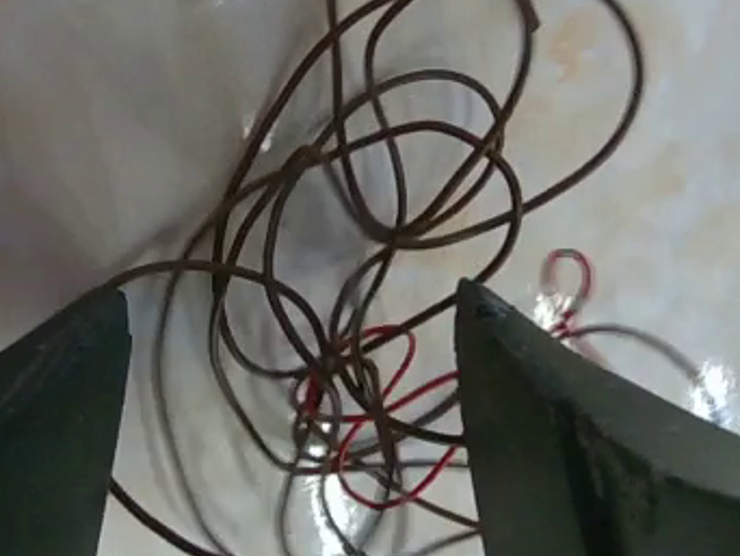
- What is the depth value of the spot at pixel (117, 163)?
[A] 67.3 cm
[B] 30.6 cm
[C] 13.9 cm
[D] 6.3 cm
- C
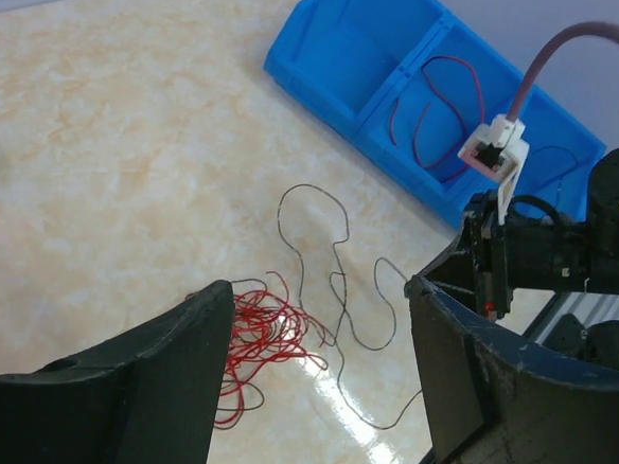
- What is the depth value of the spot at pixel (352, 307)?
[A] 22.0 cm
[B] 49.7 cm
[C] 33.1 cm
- B
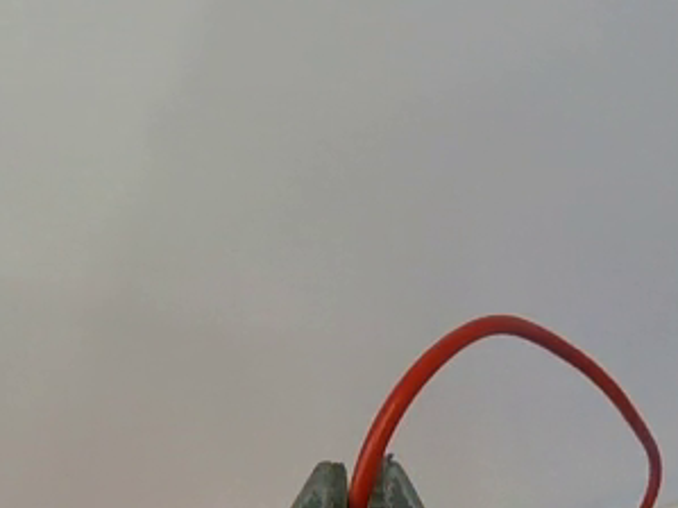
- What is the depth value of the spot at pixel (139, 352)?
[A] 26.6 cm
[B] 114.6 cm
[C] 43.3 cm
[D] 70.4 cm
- D
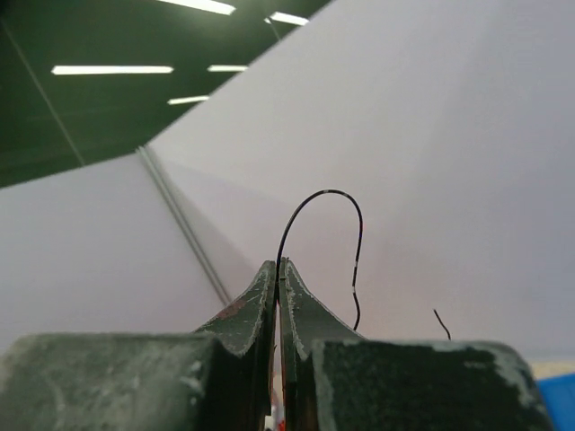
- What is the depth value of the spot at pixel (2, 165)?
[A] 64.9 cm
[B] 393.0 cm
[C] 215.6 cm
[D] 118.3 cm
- C
